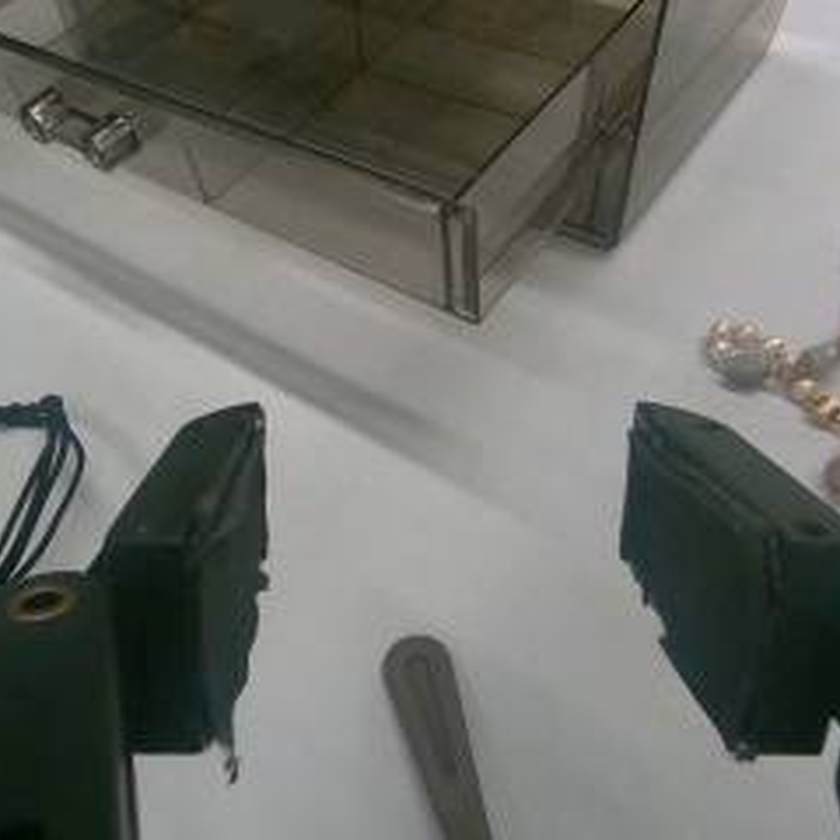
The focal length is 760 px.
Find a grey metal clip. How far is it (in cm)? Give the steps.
Position in the image: (439, 736)
Endpoints: (411, 747), (465, 733)
Apparent span = √((465 - 411)² + (747 - 733)²) = 56 px
True span ≈ 1.0 cm
Distance = focal length × true span / apparent span = 760 × 1.0 / 56 = 13.6 cm
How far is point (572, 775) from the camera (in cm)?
13.5
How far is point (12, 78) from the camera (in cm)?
20.4
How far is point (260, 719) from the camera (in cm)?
14.5
